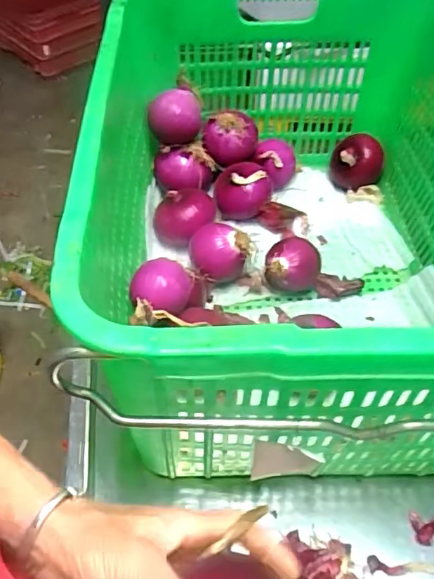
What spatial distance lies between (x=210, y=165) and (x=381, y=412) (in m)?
0.469

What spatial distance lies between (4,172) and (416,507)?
192.5 cm

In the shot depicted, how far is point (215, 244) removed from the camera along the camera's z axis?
2.173 feet

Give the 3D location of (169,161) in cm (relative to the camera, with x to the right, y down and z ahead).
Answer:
(-7.1, -18.7, 75.6)

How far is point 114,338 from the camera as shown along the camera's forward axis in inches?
11.97

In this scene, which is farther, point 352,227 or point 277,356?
point 352,227

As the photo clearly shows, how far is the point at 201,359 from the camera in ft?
1.017

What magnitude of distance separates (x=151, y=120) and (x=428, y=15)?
1.230ft

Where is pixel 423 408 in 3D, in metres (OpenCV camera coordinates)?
(0.155, 0.090, 0.404)

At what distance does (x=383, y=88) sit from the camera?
77.9 centimetres

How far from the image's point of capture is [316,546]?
500mm

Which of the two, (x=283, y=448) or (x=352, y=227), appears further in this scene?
(x=352, y=227)

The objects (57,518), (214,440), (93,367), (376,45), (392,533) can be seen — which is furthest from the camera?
(376,45)

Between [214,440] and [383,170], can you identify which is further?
[383,170]

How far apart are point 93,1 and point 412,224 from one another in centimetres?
180.1

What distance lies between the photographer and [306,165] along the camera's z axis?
84.4 cm

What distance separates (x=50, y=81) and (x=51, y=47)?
0.175 metres

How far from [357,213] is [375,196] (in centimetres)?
4.3

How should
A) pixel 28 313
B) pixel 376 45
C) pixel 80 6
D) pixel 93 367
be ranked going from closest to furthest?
pixel 93 367, pixel 376 45, pixel 28 313, pixel 80 6

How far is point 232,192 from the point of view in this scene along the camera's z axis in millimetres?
747

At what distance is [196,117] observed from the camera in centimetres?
73.4

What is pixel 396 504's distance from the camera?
534 mm

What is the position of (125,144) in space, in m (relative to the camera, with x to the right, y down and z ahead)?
(-0.118, -0.185, 0.657)
